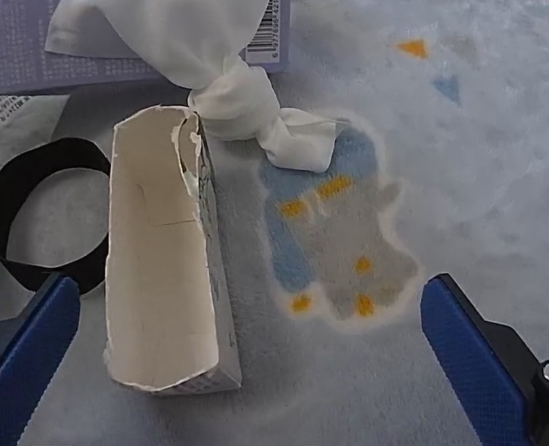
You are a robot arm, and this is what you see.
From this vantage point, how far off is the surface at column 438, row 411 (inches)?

4.9 inches

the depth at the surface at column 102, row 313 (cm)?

14.1 centimetres

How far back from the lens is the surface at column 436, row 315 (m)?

0.108 metres

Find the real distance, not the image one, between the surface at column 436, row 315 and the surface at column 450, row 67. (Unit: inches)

5.4 inches

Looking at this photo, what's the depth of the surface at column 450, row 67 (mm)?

195 millimetres

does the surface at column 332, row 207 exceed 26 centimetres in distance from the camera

no

